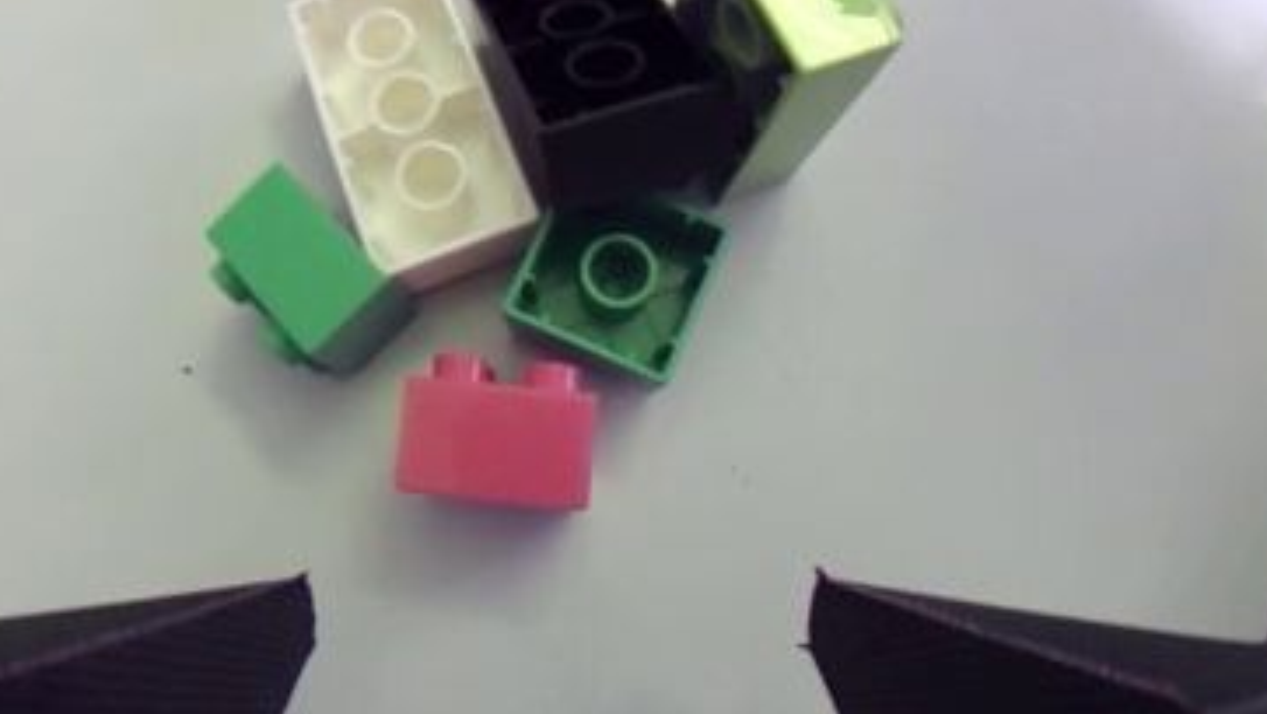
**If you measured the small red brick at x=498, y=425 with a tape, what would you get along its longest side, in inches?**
1.2 in

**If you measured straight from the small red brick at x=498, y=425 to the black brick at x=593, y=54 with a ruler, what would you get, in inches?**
2.5 in

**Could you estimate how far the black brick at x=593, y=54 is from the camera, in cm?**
12.7 cm

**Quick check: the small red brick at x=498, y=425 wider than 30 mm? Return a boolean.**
false

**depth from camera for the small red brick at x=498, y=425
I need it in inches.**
5.0 in

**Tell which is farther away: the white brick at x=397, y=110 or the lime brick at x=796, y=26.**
the white brick

